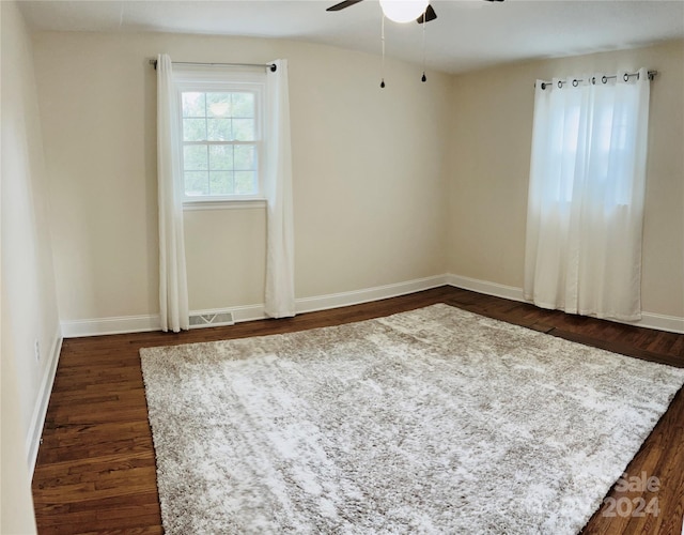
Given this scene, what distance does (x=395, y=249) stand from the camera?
5543mm

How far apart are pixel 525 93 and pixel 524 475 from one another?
4.02m

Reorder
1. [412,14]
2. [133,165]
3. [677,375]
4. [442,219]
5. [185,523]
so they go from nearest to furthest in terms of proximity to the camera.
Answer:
1. [185,523]
2. [412,14]
3. [677,375]
4. [133,165]
5. [442,219]

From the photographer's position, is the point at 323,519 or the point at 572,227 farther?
the point at 572,227

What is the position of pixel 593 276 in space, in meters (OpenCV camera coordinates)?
(2.34, 0.08, 4.66)

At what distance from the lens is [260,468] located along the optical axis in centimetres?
234

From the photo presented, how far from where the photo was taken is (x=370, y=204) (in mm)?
5219

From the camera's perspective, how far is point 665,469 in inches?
93.7

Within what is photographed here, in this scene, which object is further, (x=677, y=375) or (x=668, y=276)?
(x=668, y=276)

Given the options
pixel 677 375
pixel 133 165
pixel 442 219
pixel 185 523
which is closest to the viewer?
pixel 185 523

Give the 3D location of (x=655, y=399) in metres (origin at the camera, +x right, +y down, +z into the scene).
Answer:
(1.89, 0.80, 3.03)

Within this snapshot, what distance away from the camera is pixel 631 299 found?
176 inches

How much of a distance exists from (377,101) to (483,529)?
4132mm

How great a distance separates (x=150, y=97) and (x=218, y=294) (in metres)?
1.76

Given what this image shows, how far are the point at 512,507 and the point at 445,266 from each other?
4202mm

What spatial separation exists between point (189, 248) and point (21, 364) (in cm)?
205

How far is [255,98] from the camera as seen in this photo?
446 centimetres

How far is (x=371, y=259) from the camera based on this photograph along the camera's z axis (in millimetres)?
5336

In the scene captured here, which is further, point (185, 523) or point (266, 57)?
point (266, 57)

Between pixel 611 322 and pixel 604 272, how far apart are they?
18.3 inches

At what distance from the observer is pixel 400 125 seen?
530 centimetres

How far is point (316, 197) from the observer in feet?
15.9

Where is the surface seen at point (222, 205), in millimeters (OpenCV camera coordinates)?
(-1053, -543, 4438)
